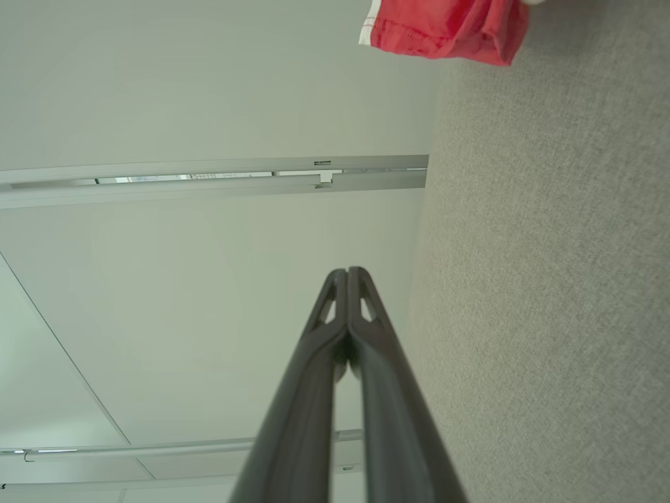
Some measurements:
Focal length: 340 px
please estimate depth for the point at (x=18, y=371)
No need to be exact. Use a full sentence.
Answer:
From where the picture was taken, the point at (x=18, y=371) is about 33 in away.
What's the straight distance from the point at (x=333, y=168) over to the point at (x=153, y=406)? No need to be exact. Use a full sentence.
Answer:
The point at (x=333, y=168) and the point at (x=153, y=406) sit about 31 in from each other.
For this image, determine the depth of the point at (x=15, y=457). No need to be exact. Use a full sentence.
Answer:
The camera is separated from the point at (x=15, y=457) by 39 in.
